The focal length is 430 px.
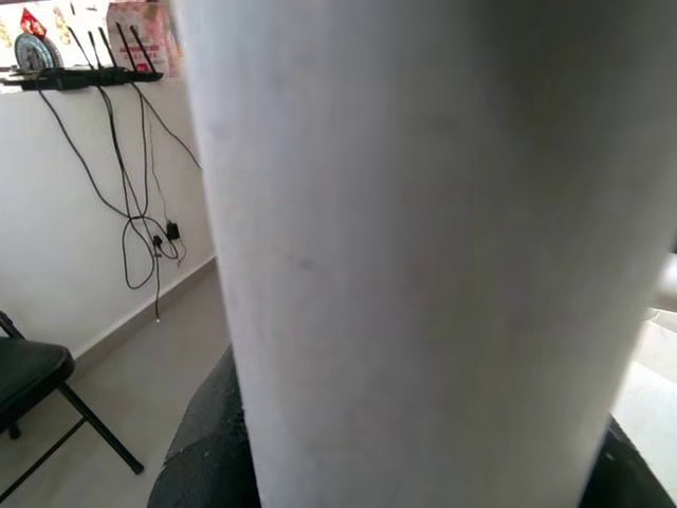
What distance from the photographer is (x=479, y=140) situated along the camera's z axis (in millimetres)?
42

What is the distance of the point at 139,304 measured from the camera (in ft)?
4.311

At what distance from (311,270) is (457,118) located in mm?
23

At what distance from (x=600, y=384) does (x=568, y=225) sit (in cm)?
2.6

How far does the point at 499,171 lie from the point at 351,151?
0.049 ft

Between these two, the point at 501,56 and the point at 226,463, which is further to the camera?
the point at 226,463

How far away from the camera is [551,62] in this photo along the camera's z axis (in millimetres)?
40

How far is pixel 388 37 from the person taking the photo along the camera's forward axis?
1.57 inches

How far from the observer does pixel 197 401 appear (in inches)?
2.89

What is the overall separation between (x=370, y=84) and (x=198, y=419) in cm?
5.8

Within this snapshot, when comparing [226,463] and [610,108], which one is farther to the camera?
[226,463]

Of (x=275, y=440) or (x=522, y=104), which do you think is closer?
(x=522, y=104)

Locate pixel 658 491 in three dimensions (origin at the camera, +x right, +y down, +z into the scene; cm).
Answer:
(4.6, 3.5, 6.2)

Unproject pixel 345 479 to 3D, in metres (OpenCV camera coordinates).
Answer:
(0.001, 0.032, 0.059)

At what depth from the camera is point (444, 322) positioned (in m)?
0.049

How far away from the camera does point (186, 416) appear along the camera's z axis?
7.2 centimetres

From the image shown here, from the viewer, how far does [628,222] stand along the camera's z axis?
4.7 centimetres

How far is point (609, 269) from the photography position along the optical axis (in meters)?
0.048

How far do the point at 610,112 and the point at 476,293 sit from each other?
22mm

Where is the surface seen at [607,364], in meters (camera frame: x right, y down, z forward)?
(0.035, 0.015, 0.056)

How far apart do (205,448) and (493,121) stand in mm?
60
